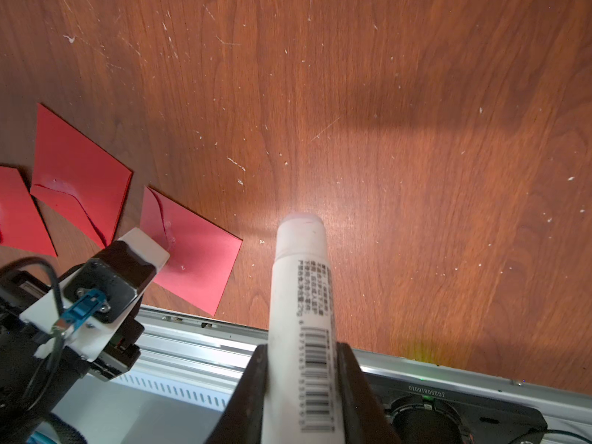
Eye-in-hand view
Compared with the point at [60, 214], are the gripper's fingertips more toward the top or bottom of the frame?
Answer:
The gripper's fingertips are nearer the bottom of the frame than the point at [60, 214].
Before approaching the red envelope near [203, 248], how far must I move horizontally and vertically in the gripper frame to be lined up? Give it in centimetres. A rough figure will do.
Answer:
Go 10 cm to the left and 5 cm down.
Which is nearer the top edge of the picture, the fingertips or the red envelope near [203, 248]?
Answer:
The red envelope near [203, 248] is closer to the top edge than the fingertips.
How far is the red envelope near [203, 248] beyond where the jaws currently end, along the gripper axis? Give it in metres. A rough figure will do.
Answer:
About 0.15 m.
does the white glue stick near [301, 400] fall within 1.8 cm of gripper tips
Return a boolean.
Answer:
False
